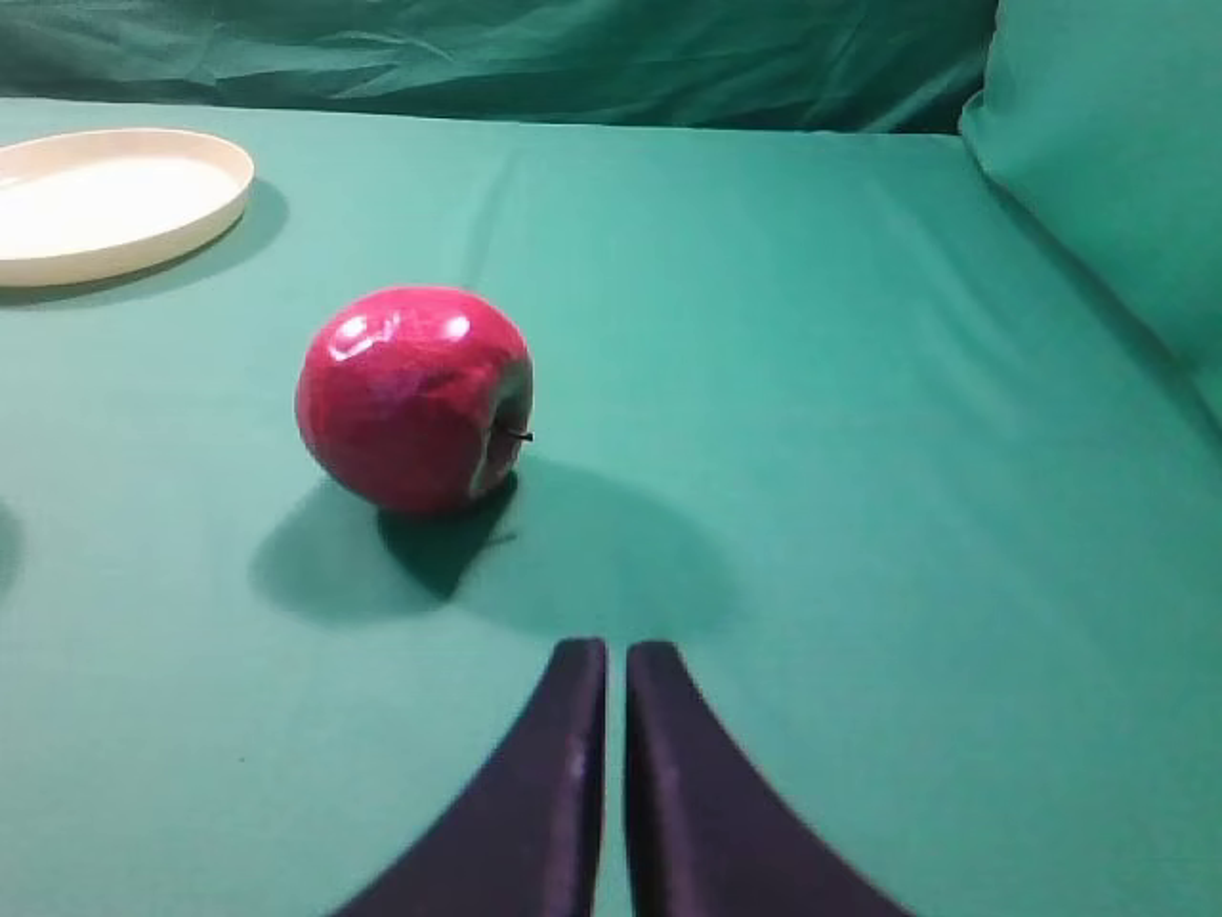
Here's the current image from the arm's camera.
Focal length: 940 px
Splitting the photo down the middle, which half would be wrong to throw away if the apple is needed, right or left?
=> left
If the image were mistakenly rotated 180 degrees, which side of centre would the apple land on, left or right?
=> right
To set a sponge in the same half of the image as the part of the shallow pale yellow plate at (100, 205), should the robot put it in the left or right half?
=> left
